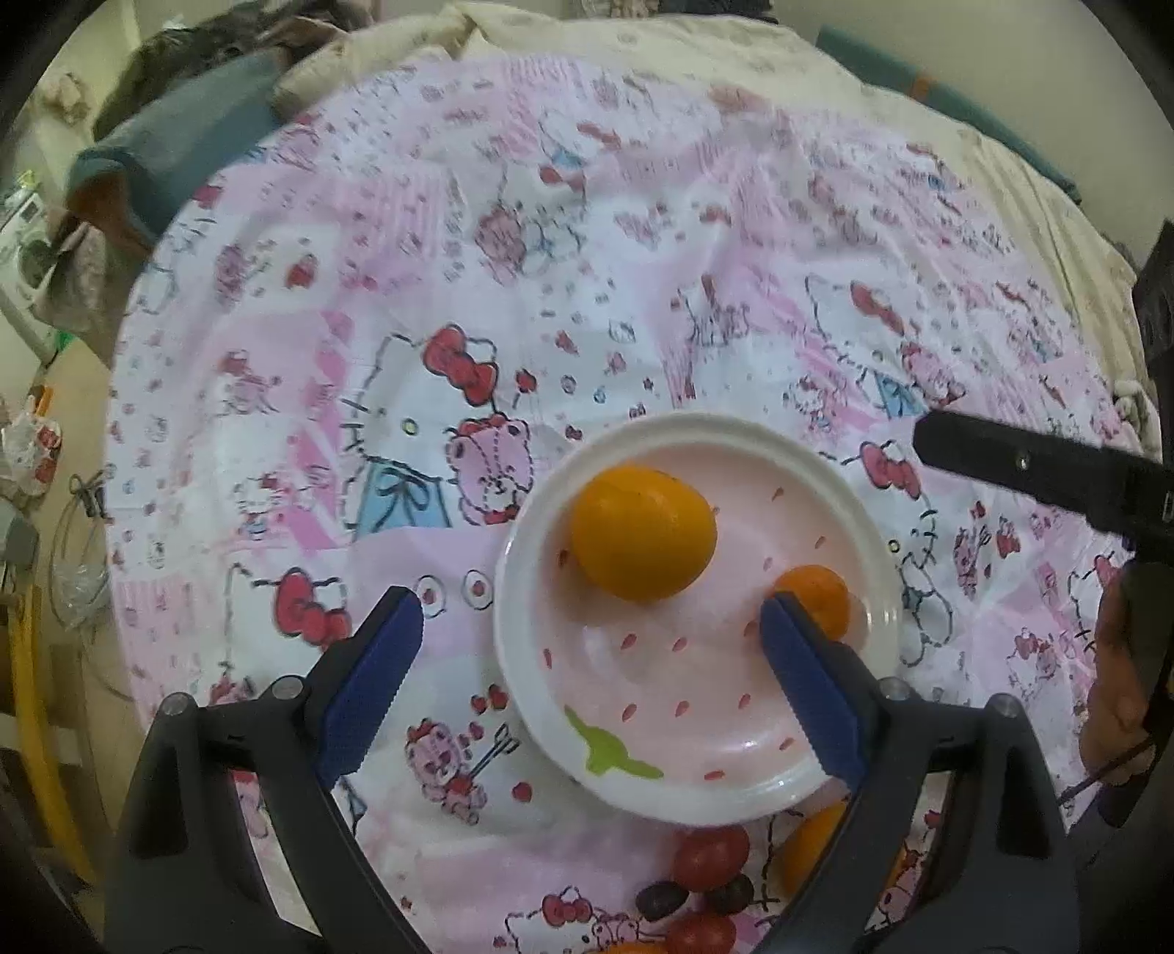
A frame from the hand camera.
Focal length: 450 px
(1) how wide the large orange seen at (643,534) is, in cm? Leave out the unit.
Solution: 6.3
(2) How far away does the large orange seen at (643,534) sit from the point where this was shot, in cm? Leave out the unit.
Solution: 17.5
(3) Which is nearest the camera out of the small orange seen at (817,599) and the white plate?
Solution: white plate
(4) Measure the straight-line distance from the large orange seen at (643,534) to the small orange seen at (817,599). [cm] Leave out the unit.
Solution: 8.9
